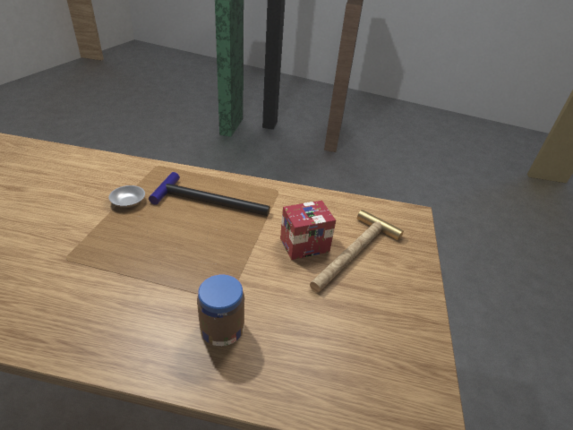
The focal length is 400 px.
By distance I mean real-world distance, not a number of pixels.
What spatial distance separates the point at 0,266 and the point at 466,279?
67.36 inches

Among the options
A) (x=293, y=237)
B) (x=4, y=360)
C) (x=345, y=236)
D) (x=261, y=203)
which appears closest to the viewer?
(x=4, y=360)

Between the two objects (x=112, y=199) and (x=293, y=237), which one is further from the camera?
(x=112, y=199)

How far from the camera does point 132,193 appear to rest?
38.17 inches

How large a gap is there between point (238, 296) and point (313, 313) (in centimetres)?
17.8

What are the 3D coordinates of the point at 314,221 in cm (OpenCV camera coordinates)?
(5.7, 1.4, 80.4)

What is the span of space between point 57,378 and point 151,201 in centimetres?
44.2

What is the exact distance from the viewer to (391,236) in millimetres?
916

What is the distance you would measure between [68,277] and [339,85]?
192.8 centimetres

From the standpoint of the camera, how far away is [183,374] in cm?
62.8

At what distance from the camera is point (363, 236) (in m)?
0.881

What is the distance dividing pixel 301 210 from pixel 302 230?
50 millimetres

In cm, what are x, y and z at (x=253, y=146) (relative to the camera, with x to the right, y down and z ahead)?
(-21.2, -44.5, 257.2)

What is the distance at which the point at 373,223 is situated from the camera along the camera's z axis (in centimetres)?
92.8

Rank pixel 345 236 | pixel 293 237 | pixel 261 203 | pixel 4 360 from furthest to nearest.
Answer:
pixel 261 203, pixel 345 236, pixel 293 237, pixel 4 360

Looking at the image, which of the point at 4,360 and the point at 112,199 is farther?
the point at 112,199

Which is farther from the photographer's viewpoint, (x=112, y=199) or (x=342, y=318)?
(x=112, y=199)

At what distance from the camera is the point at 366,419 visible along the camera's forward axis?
0.595 metres

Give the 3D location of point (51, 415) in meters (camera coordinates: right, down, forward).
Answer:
(-0.716, 0.610, 1.207)

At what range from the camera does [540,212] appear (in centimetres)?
223.0

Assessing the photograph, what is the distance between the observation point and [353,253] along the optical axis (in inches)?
33.16

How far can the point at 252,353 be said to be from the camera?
66.7 cm

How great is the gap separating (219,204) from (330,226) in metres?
0.293
